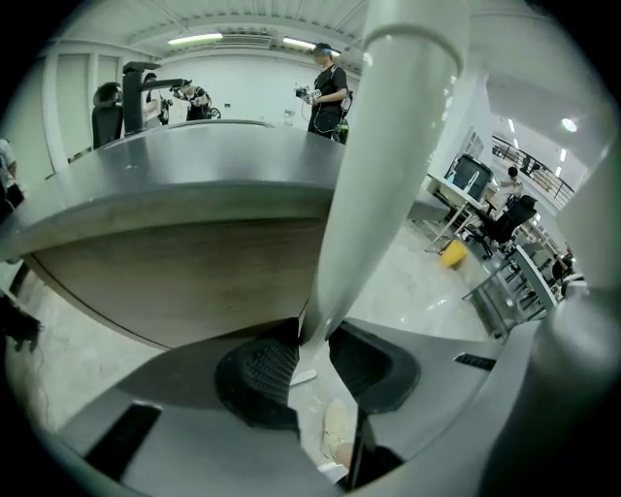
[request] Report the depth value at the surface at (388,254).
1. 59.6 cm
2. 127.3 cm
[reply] 2. 127.3 cm
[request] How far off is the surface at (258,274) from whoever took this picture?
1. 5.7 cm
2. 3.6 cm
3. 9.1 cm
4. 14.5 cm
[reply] 4. 14.5 cm
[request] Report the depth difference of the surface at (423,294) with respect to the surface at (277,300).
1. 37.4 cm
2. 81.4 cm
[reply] 2. 81.4 cm
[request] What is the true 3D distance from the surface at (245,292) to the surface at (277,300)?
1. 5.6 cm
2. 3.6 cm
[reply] 1. 5.6 cm
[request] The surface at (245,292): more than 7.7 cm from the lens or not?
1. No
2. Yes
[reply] 2. Yes
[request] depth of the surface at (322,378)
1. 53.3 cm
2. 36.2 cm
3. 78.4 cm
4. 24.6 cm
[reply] 1. 53.3 cm
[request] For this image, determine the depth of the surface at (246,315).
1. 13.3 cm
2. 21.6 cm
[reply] 2. 21.6 cm
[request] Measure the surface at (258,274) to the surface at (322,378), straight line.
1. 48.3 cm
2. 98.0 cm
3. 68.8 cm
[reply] 3. 68.8 cm
